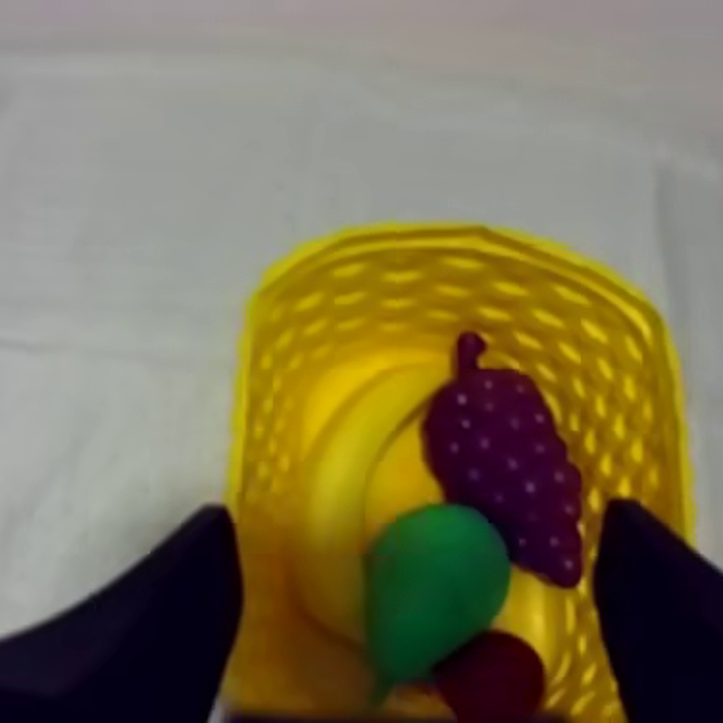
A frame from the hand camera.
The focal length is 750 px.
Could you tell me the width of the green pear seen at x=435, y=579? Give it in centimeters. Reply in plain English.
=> Probably around 5.8 cm.
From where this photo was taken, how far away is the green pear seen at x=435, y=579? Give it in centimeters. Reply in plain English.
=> Maybe 29.6 cm.
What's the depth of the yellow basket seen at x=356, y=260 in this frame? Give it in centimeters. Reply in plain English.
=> About 30.1 cm from the camera.
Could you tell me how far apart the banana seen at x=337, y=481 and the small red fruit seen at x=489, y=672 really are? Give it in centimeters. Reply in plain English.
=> 11.4 cm or so.
